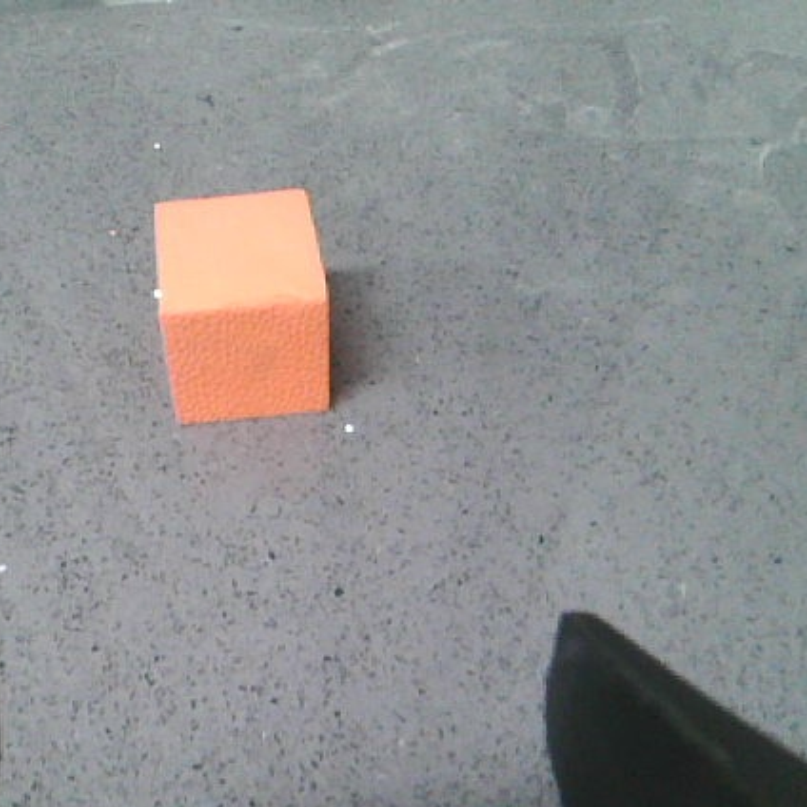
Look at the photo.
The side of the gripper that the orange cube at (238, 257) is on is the left.
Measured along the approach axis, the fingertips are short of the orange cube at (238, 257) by 239 mm.
